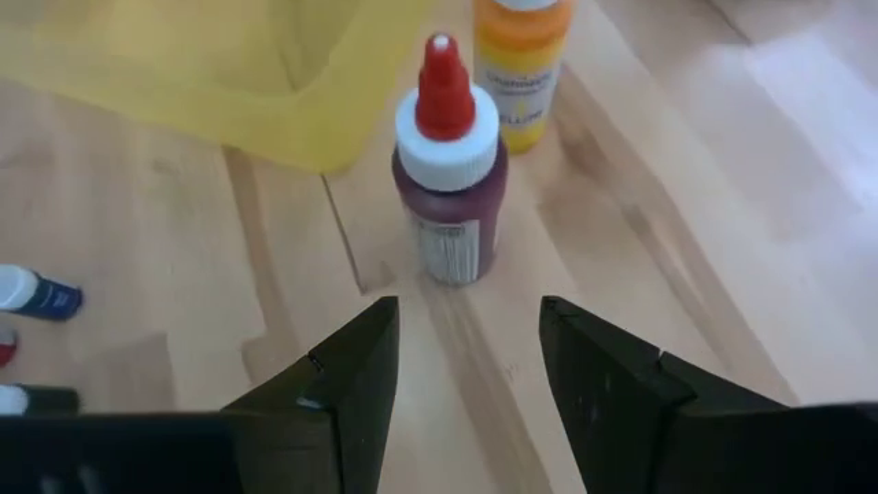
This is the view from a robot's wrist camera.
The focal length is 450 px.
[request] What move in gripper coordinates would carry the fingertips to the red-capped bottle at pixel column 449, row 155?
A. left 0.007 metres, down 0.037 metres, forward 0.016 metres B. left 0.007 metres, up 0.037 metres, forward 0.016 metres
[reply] B
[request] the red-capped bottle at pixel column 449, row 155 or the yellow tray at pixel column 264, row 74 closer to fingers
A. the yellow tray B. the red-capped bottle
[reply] B
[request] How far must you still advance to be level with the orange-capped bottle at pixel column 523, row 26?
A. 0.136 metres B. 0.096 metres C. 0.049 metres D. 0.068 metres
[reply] D
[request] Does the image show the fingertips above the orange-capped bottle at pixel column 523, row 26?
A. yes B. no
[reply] B
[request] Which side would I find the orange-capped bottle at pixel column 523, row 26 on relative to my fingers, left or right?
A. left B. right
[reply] B
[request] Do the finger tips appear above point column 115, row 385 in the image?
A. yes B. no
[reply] A
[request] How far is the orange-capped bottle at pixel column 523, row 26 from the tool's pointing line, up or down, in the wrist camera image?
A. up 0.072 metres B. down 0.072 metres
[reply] A
